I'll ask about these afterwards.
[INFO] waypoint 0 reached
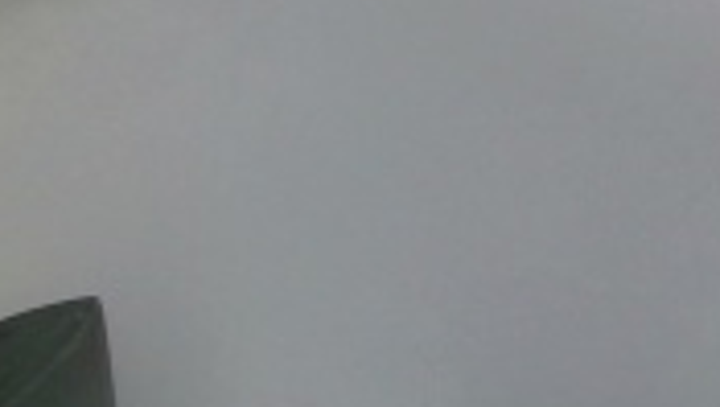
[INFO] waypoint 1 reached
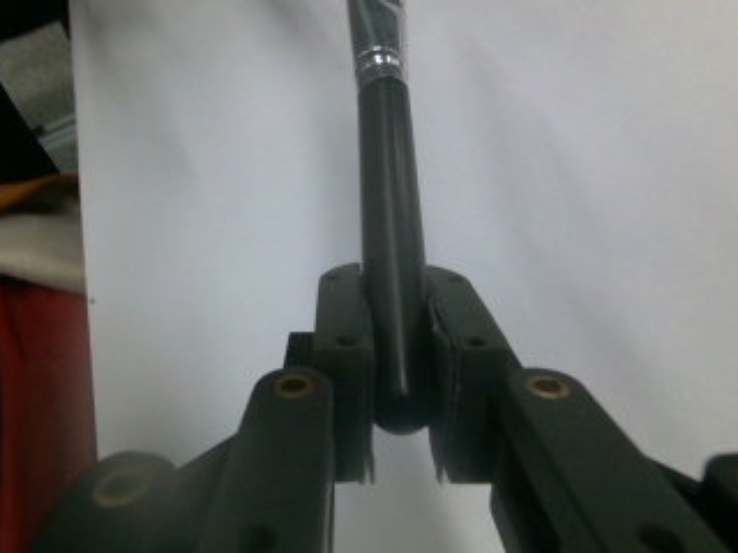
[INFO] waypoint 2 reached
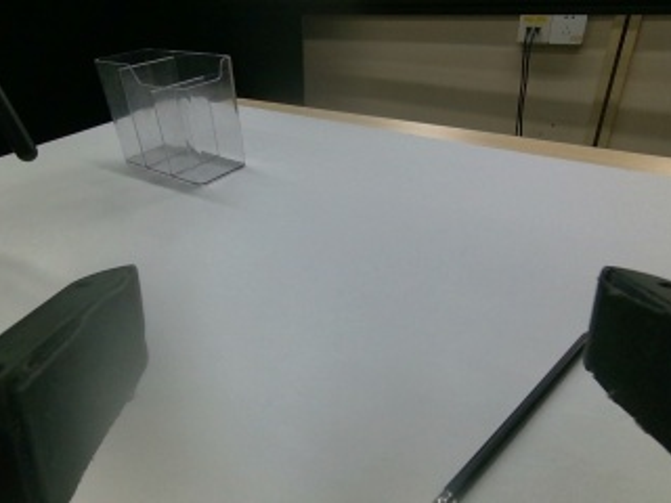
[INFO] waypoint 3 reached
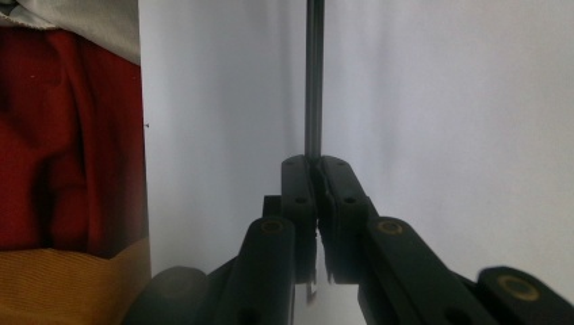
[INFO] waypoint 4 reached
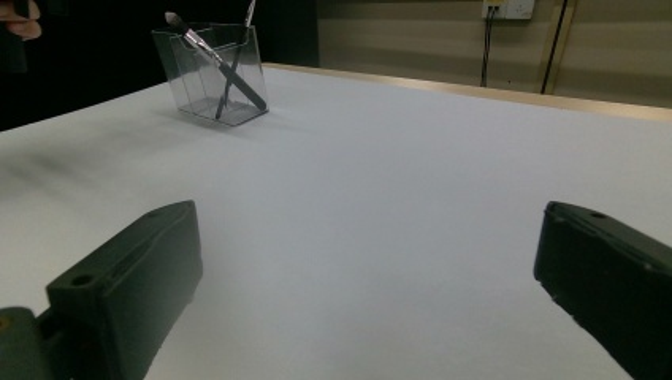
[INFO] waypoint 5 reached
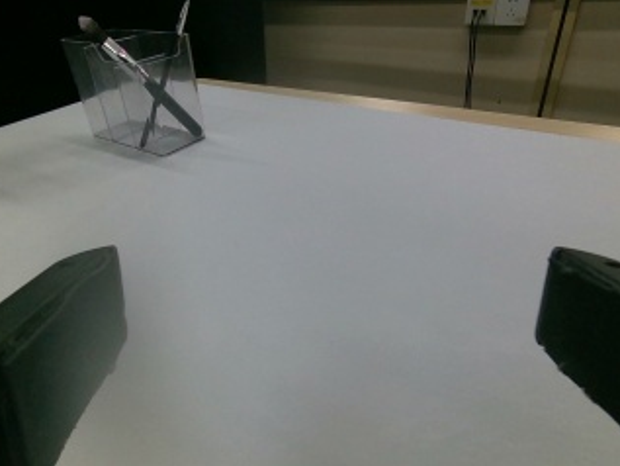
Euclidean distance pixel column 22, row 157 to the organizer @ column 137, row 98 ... 15.5 cm
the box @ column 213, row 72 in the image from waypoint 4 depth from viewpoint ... 37.1 cm
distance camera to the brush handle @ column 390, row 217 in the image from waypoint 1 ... 10.1 cm
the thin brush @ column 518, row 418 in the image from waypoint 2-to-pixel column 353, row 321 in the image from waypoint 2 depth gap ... 5.7 cm
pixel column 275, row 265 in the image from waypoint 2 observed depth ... 29.3 cm
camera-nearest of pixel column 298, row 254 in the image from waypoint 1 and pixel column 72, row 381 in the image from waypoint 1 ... pixel column 298, row 254 in the image from waypoint 1
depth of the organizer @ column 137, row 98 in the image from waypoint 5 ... 37.4 cm
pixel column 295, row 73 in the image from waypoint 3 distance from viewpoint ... 15.5 cm
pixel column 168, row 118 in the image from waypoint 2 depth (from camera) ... 38.1 cm
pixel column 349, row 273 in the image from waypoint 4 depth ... 20.3 cm
